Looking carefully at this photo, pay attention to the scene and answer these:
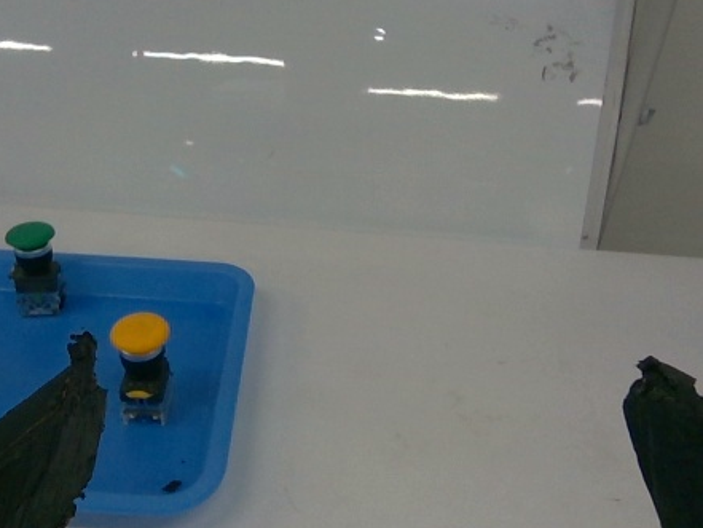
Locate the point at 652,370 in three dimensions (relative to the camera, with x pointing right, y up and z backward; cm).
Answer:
(4.5, -1.6, -10.0)

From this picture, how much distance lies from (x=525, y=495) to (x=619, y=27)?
50.2 cm

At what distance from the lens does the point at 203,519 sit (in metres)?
0.387

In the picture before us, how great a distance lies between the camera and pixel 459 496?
42.6cm

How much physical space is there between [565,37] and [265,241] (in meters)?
0.386

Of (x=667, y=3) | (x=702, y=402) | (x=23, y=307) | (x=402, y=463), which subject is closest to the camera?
(x=702, y=402)

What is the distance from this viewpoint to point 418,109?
698 millimetres

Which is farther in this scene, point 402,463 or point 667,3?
point 667,3

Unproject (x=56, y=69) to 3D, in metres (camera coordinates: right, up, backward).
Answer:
(-0.327, 0.216, -0.674)

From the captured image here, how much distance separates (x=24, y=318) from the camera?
0.520 metres

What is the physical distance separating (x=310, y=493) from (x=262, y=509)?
32 mm

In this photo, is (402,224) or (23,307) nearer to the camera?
(23,307)

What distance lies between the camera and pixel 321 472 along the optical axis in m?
0.429

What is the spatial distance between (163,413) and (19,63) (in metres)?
0.468

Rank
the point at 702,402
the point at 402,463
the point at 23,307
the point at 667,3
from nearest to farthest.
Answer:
the point at 702,402 < the point at 402,463 < the point at 23,307 < the point at 667,3

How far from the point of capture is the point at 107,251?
0.623 meters

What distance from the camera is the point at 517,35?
2.237ft

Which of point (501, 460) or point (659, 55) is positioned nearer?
point (501, 460)

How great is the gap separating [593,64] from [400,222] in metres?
0.266

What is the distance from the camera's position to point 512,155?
2.340 ft

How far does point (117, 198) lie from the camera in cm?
71.3

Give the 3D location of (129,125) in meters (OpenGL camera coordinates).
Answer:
(-0.249, 0.156, -0.692)

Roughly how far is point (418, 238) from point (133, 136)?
338 mm
